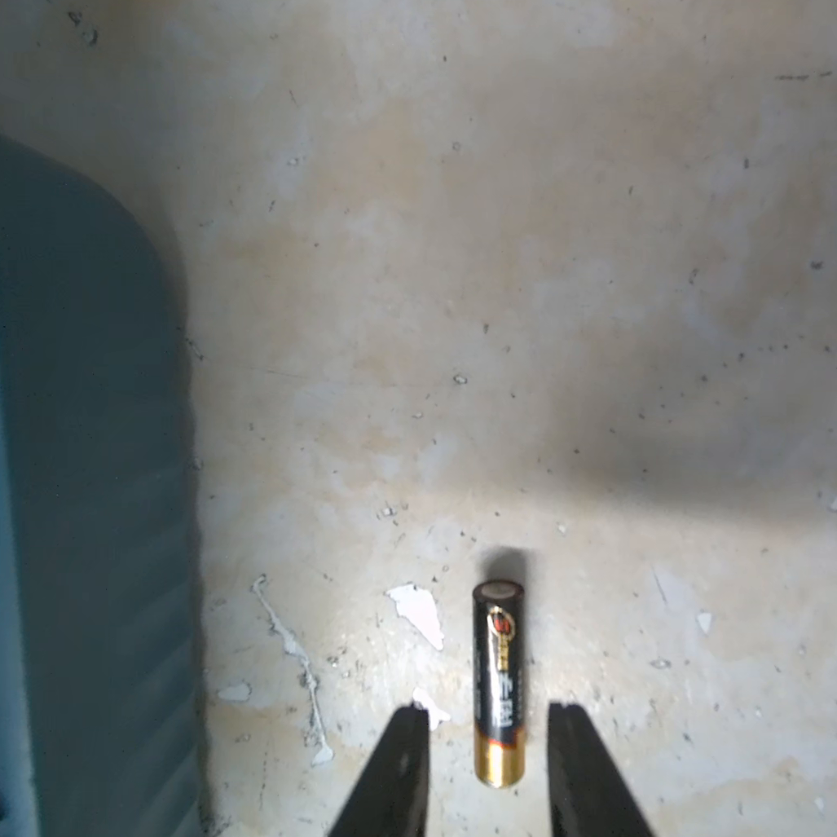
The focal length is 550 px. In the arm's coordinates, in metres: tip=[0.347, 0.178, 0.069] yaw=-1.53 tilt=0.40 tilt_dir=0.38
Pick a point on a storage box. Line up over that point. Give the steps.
Storage box: at (90, 456)
Spot straight below the gripper: (505, 627)
Gap right in the picture ~ -0.081 m
Gap up in the picture ~ 0.043 m
Picture right, in the arm's axes = (cos(yaw), sin(yaw)) = (cos(-1.53), sin(-1.53)) = (0.041, -0.999)
Picture up, in the arm's axes = (-sin(yaw), cos(yaw)) = (0.999, 0.041)
Move = gap right * picture right + gap up * picture up = -0.081 * (0.041, -0.999) + 0.043 * (0.999, 0.041) = (0.040, 0.083) m
Target = tip + move = (0.347, 0.178) + (0.040, 0.083) = (0.387, 0.261) m
Length of the move = sqrt(0.040**2 + 0.083**2) = 0.092 m
Lined up before the move (within 0.02 m)? 0.092 >= 0.02, so no
